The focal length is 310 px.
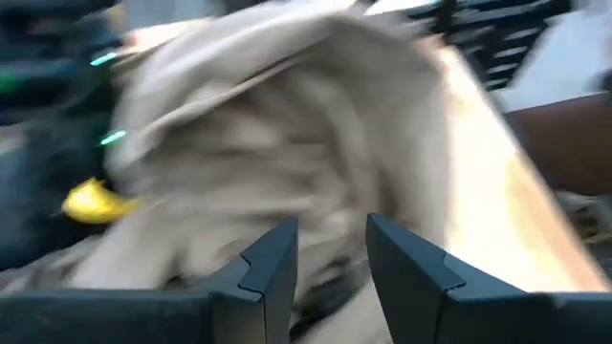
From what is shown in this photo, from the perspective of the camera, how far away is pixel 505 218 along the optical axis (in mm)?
416

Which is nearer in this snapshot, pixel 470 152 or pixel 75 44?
pixel 75 44

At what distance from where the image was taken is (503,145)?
47.7cm

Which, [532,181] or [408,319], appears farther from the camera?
[532,181]

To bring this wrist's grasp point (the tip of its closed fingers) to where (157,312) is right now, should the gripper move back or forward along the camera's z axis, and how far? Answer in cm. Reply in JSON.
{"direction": "back", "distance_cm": 7.5}

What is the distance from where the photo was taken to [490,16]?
0.611 metres

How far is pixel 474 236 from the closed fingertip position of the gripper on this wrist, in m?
0.369

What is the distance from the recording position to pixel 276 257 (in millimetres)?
70

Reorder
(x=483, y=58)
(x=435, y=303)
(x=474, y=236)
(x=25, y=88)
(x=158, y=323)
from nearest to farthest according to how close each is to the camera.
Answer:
(x=158, y=323)
(x=435, y=303)
(x=25, y=88)
(x=474, y=236)
(x=483, y=58)

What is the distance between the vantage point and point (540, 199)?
1.401 feet

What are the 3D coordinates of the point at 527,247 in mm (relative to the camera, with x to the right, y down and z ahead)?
(282, 93, 395)

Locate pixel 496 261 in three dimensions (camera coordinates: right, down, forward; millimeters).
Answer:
(238, 109, 388)

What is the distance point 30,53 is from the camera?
0.621 feet

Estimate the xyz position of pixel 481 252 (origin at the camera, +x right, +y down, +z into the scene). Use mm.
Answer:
(222, 100, 395)

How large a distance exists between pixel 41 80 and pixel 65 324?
8.50 inches

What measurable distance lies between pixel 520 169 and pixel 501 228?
10.7 cm

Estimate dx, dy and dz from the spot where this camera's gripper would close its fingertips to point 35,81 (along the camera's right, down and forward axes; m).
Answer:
(-0.173, -0.075, 0.074)

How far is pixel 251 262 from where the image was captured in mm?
68

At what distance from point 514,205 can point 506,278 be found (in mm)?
106

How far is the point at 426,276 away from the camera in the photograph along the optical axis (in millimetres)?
66

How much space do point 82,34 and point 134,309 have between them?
0.785 ft

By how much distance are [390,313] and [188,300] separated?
0.068 m

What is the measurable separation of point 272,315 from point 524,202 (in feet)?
1.577

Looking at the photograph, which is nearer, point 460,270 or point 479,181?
point 460,270

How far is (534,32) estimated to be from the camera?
641 millimetres

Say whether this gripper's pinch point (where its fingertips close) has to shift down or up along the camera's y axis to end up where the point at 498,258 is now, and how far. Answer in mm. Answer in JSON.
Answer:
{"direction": "down", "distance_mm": 87}

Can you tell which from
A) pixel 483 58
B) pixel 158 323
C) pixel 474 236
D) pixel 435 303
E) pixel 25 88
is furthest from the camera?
pixel 483 58
